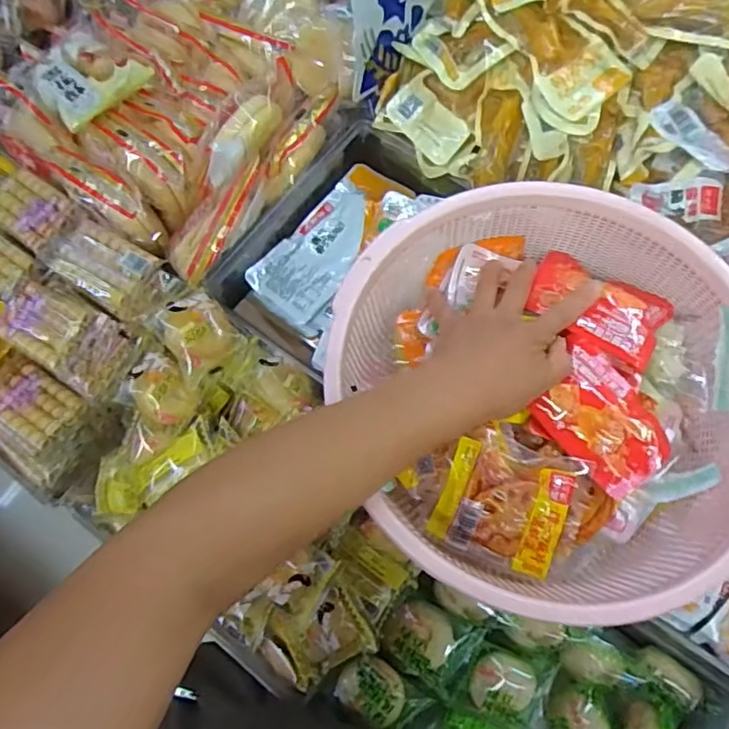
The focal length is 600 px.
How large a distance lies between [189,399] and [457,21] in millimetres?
426

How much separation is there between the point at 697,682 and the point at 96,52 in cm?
79.1

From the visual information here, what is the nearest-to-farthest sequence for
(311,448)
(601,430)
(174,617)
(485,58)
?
(174,617), (311,448), (601,430), (485,58)

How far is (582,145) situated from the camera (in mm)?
556

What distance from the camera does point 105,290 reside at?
52.5cm

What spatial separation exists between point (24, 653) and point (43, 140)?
1.654 feet

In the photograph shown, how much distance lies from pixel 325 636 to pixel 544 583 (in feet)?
0.61

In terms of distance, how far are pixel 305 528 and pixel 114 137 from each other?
1.443 ft

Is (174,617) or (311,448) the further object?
(311,448)

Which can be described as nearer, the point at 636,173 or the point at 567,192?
the point at 567,192

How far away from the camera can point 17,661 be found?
225 millimetres

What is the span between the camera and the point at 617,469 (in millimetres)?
430

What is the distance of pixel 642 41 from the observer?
526mm

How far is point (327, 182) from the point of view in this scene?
2.113 ft

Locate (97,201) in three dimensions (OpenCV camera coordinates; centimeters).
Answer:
(-24.0, -14.6, 53.3)

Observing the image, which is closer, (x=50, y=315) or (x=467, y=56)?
(x=50, y=315)

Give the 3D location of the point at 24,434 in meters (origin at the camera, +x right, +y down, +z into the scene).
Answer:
(-0.307, 0.064, 0.536)

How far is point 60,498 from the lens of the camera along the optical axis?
1.928 ft

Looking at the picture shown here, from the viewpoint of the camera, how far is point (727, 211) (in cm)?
52.5

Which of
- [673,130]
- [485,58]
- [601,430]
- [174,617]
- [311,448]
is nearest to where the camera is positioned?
[174,617]

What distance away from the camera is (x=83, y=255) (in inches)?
20.99

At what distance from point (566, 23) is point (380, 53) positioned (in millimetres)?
168

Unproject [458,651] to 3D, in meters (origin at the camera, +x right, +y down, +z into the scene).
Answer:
(0.084, 0.257, 0.536)
